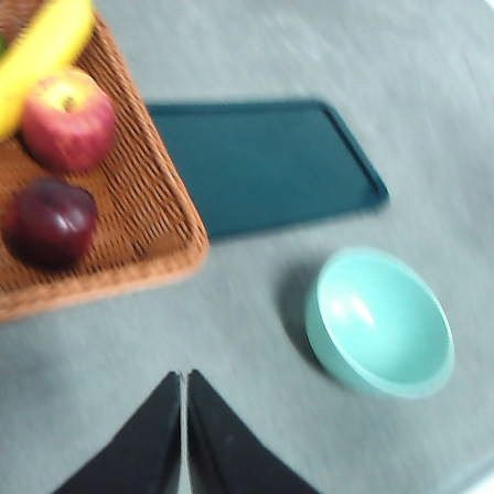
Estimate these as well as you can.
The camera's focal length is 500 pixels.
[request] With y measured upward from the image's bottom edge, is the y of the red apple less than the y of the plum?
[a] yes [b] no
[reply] b
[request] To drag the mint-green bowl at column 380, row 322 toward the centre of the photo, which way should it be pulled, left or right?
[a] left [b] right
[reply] a
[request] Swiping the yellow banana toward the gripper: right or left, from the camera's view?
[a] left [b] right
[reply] b
